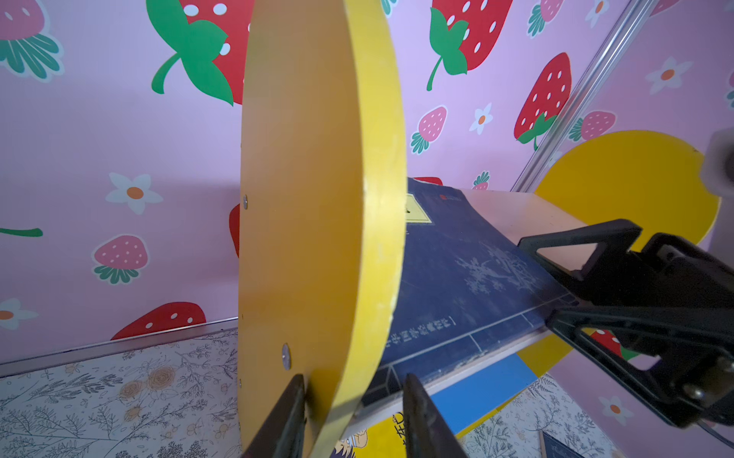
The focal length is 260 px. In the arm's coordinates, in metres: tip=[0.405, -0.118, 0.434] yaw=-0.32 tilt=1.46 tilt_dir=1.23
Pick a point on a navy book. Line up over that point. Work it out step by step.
Navy book: pixel (468, 278)
Going straight down, the gripper lands at: (354, 388)
Gap right in the image ≈ 0.073 m
Gap up in the image ≈ 0.070 m
Image right, in the arm's axes = (cos(yaw), sin(yaw)) = (cos(-0.32), sin(-0.32)) = (0.949, -0.315)
Image up, in the arm's axes = (-sin(yaw), cos(yaw)) = (0.315, 0.949)
Move = gap right × image right + gap up × image up = 0.073 × (0.949, -0.315) + 0.070 × (0.315, 0.949) = (0.091, 0.043) m
Target = tip + move = (0.405, -0.118) + (0.091, 0.043) = (0.496, -0.075) m
Distance to move = √(0.091² + 0.043²) = 0.101 m
Lined up before the move (within 0.02 m)? 0.101 ≥ 0.02, so no
